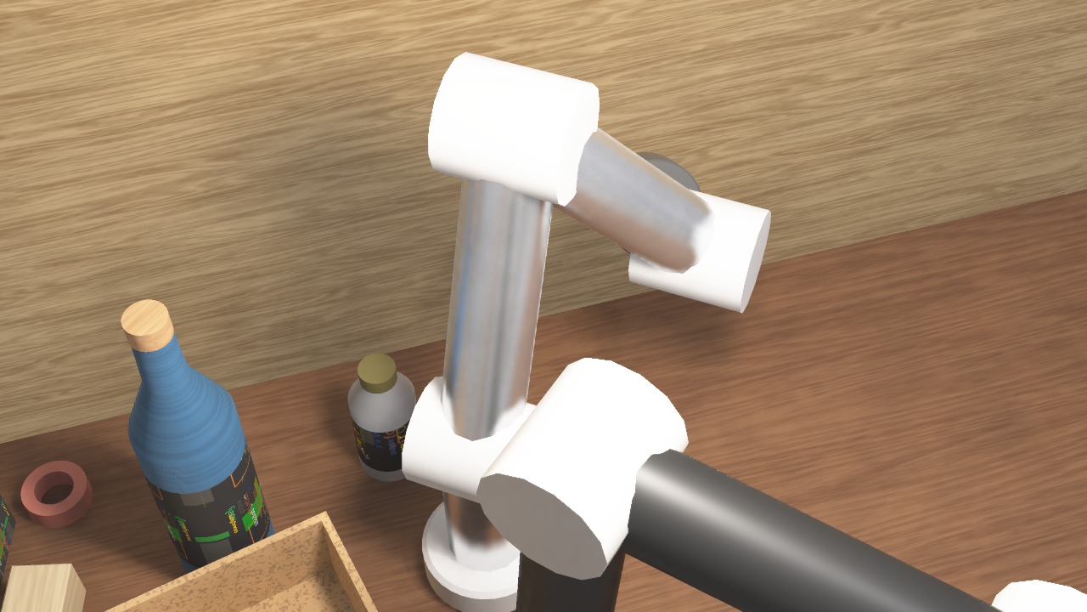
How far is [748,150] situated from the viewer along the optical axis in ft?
5.107

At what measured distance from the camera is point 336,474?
3.895ft

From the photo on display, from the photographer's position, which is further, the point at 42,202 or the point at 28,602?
the point at 42,202

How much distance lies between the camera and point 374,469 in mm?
1172

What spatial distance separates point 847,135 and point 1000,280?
1.082ft

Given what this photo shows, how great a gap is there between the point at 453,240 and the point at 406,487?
0.416m

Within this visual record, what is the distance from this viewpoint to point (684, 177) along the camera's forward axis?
1172mm

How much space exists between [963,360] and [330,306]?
26.69 inches

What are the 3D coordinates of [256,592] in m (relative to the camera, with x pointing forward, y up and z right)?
(1.098, -0.223, -0.223)

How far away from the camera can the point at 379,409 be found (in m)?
1.113

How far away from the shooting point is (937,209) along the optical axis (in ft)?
5.697

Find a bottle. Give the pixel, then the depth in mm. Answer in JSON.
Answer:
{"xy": [380, 416], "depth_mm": 1115}

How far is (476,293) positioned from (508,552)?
257mm

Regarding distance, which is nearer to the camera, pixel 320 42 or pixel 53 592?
pixel 53 592

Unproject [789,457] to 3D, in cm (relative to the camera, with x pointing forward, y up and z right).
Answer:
(119.2, -12.8, 20.8)

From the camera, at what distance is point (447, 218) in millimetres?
1501

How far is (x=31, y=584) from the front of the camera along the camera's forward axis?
3.521 ft

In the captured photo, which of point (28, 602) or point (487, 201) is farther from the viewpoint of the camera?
point (28, 602)
